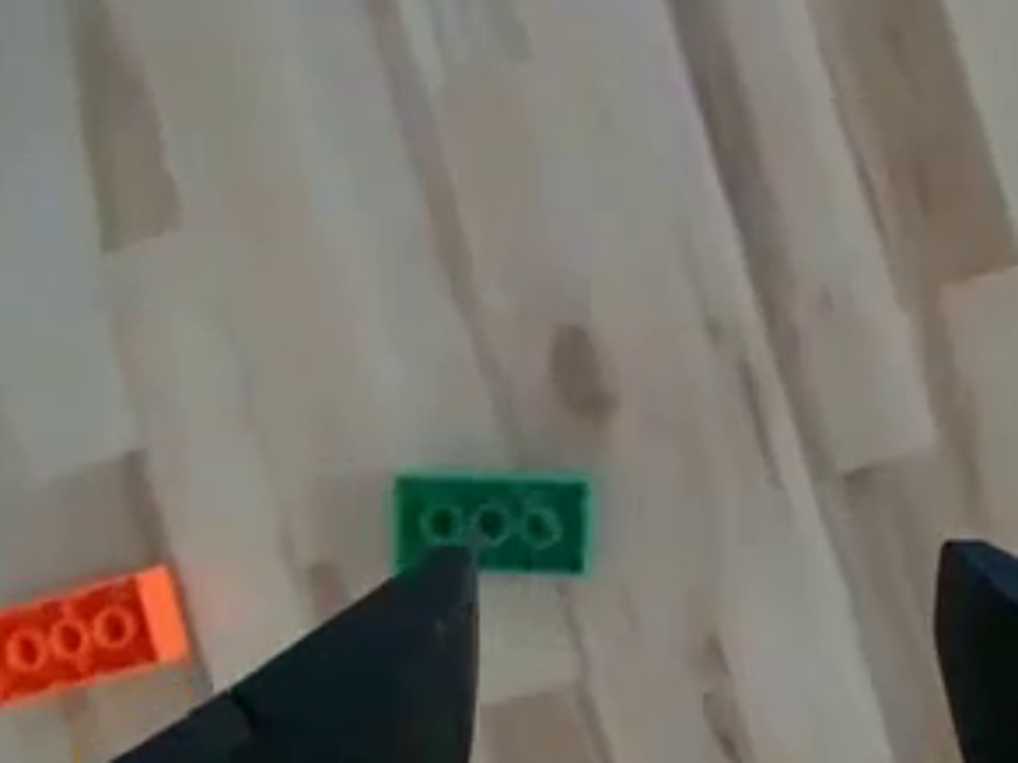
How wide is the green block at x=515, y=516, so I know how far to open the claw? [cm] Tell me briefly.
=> From the image, the width of the green block at x=515, y=516 is estimated at 3 cm.
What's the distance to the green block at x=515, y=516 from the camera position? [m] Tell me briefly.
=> The camera is separated from the green block at x=515, y=516 by 0.37 m.
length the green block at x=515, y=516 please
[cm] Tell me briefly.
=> Physically, the green block at x=515, y=516 is about 7 cm in length.
